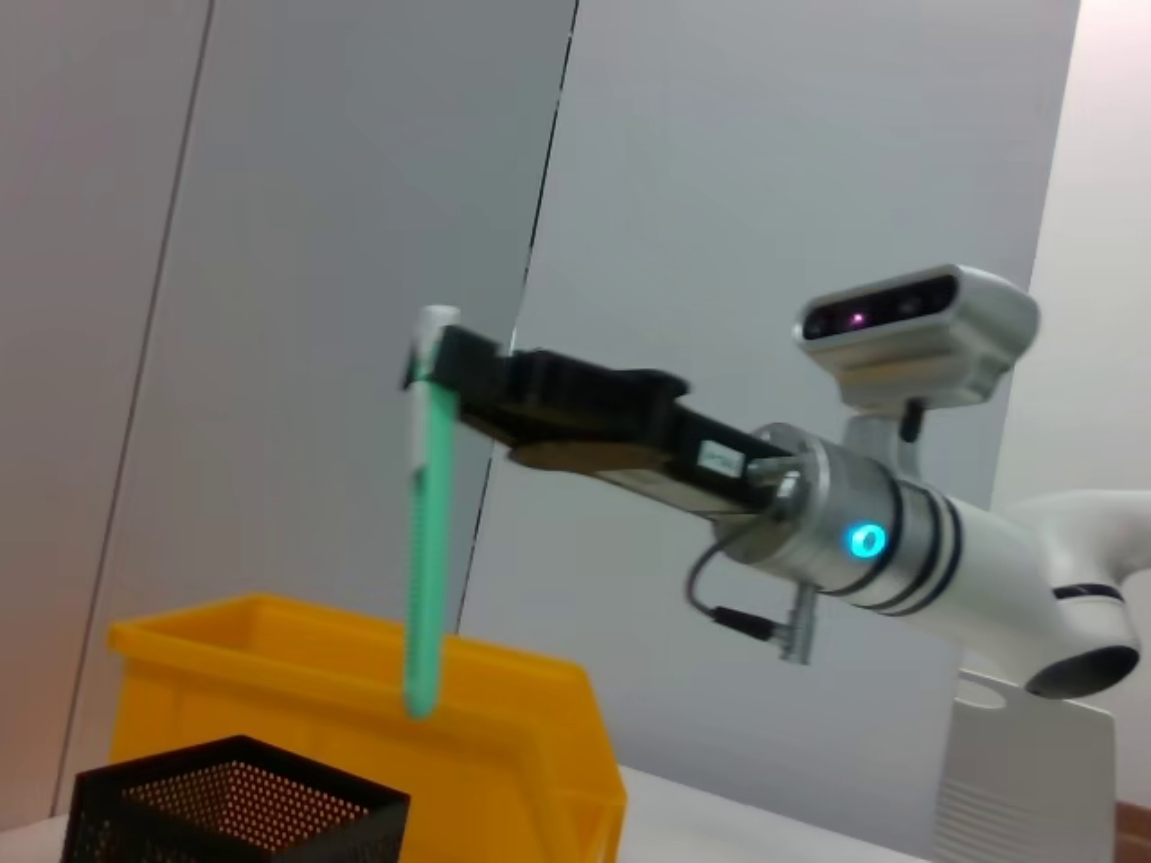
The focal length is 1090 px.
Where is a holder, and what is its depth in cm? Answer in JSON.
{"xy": [232, 809], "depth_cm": 37.9}
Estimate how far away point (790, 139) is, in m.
0.910
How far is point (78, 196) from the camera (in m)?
0.507
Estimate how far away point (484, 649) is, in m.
0.568
